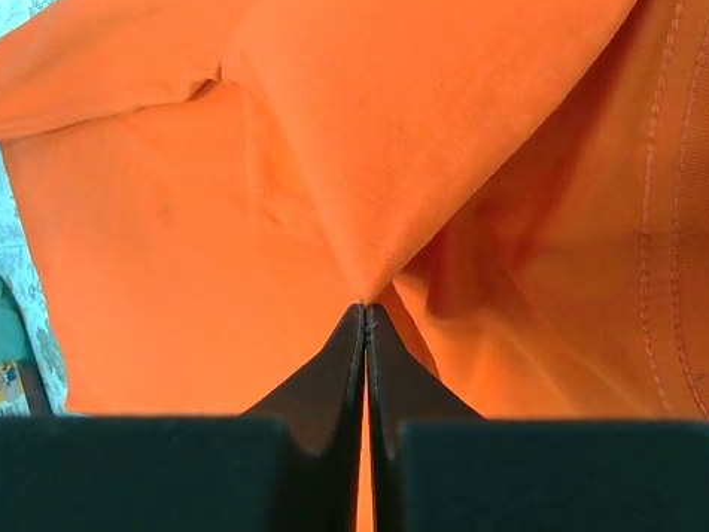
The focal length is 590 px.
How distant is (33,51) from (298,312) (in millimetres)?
271

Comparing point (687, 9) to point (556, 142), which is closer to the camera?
point (687, 9)

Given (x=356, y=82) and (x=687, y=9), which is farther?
(x=356, y=82)

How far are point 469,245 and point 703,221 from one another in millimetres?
77

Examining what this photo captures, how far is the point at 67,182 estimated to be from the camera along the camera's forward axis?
464 millimetres

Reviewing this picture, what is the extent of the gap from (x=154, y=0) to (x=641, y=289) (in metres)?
0.27

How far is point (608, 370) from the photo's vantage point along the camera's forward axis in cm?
19.0

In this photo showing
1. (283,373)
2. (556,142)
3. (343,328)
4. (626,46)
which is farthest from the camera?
(283,373)

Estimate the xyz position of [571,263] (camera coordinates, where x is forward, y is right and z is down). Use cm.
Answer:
(18.8, 7.0, -0.1)

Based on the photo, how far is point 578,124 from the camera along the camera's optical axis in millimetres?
174

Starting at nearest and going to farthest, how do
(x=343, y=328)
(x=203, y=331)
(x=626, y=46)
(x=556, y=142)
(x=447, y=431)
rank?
(x=447, y=431), (x=343, y=328), (x=626, y=46), (x=556, y=142), (x=203, y=331)

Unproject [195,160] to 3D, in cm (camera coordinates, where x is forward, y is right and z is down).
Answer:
(32.7, -8.8, -5.9)

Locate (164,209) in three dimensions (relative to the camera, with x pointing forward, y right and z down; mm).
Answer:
(367, -119, -36)

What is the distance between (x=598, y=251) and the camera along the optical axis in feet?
0.59

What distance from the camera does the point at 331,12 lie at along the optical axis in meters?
0.20

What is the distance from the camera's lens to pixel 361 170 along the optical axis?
0.17 m

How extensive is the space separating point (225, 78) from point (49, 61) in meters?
0.18

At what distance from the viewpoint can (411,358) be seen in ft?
0.34

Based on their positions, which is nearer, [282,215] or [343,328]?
[343,328]

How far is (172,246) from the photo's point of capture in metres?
0.38

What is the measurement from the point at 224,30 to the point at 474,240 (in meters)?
0.16

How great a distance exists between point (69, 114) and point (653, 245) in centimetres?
38.2

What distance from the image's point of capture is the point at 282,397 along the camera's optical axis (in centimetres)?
8.9
